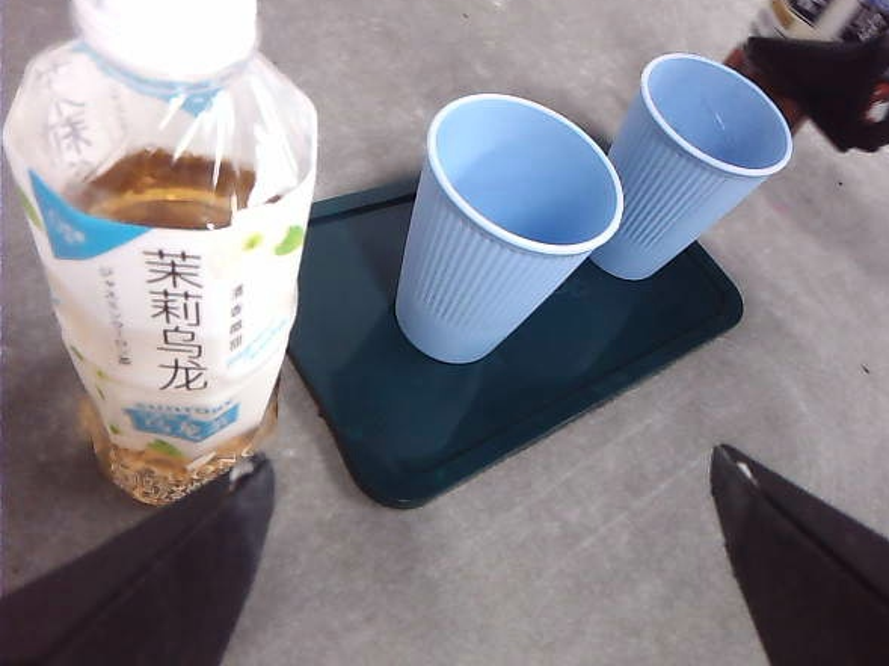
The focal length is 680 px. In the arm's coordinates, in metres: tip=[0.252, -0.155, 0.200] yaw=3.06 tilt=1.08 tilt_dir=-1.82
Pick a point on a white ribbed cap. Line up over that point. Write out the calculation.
White ribbed cap: at (166, 8)
Spot straight below the gripper: below the picture
Gap right in the picture: about -0.070 m
Gap up in the picture: about 0.056 m
Picture right, in the arm's axes = (cos(yaw), sin(yaw)) = (cos(3.06), sin(3.06)) = (-0.997, 0.082)
Picture up, in the arm's axes = (-sin(yaw), cos(yaw)) = (-0.082, -0.997)
Move = gap right * picture right + gap up * picture up = -0.070 * (-0.997, 0.082) + 0.056 * (-0.082, -0.997) = (0.065, -0.062) m
Target = tip + move = (0.252, -0.155) + (0.065, -0.062) = (0.317, -0.217) m
Distance to move = sqrt(0.065^2 + (-0.062)^2) = 0.090 m
Already lined up (within 0.02 m)? 0.090 >= 0.02, so no
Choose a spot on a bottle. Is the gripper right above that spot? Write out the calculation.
Bottle: at (159, 144)
Spot straight below the gripper: below the picture
Gap right in the picture: about -0.072 m
Gap up in the picture: about 0.052 m
Picture right, in the arm's axes = (cos(yaw), sin(yaw)) = (cos(3.06), sin(3.06)) = (-0.997, 0.082)
Picture up, in the arm's axes = (-sin(yaw), cos(yaw)) = (-0.082, -0.997)
Move = gap right * picture right + gap up * picture up = -0.072 * (-0.997, 0.082) + 0.052 * (-0.082, -0.997) = (0.068, -0.058) m
Target = tip + move = (0.252, -0.155) + (0.068, -0.058) = (0.320, -0.213) m
Distance to move = sqrt(0.068^2 + (-0.058)^2) = 0.089 m
Lined up (within 0.02 m)? 0.089 >= 0.02, so no
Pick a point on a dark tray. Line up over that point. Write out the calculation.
Dark tray: at (417, 423)
Spot straight below the gripper: below the picture
Gap right in the picture: about 0.011 m
Gap up in the picture: about 0.103 m
Picture right, in the arm's axes = (cos(yaw), sin(yaw)) = (cos(3.06), sin(3.06)) = (-0.997, 0.082)
Picture up, in the arm's axes = (-sin(yaw), cos(yaw)) = (-0.082, -0.997)
Move = gap right * picture right + gap up * picture up = 0.011 * (-0.997, 0.082) + 0.103 * (-0.082, -0.997) = (-0.019, -0.102) m
Target = tip + move = (0.252, -0.155) + (-0.019, -0.102) = (0.233, -0.257) m
Distance to move = sqrt((-0.019)^2 + (-0.102)^2) = 0.104 m
Already lined up (within 0.02 m)? 0.104 >= 0.02, so no
